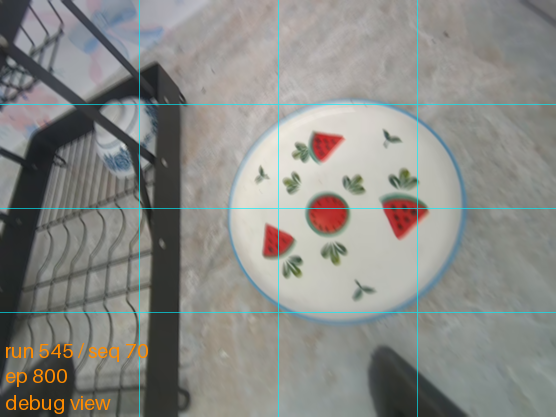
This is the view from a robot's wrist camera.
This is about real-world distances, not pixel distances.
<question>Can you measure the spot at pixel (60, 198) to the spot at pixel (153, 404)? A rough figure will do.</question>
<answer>0.40 m</answer>
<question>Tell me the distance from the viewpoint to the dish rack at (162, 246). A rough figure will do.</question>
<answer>0.30 m</answer>
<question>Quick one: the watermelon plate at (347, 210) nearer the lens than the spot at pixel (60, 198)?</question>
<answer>Yes</answer>
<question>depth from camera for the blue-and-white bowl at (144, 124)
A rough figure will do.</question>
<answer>0.37 m</answer>
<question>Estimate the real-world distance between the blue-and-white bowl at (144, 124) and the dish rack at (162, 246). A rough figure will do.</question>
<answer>0.16 m</answer>
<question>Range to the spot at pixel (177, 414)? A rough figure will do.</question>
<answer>0.27 m</answer>
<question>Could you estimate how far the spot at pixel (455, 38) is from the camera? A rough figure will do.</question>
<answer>0.34 m</answer>
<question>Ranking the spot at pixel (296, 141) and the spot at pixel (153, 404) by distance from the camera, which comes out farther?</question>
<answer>The spot at pixel (296, 141)</answer>
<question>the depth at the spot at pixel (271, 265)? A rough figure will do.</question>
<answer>0.30 m</answer>
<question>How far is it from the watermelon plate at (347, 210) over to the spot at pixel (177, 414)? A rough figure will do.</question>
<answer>0.23 m</answer>
